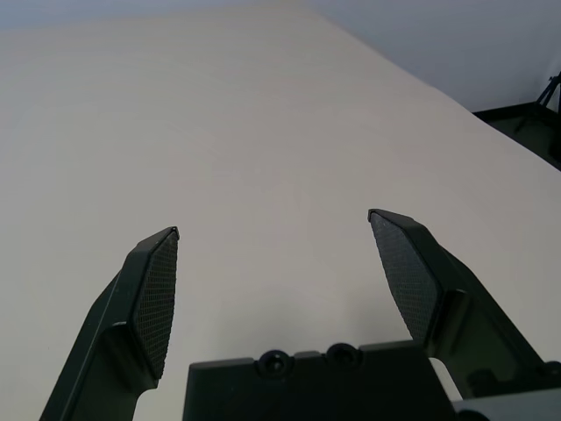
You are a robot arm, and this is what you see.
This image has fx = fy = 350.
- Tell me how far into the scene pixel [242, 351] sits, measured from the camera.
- 23.8 centimetres
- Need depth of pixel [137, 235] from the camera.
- 31.0 centimetres
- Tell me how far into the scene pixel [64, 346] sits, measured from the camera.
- 23.0 centimetres
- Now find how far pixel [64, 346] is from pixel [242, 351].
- 12.0 centimetres
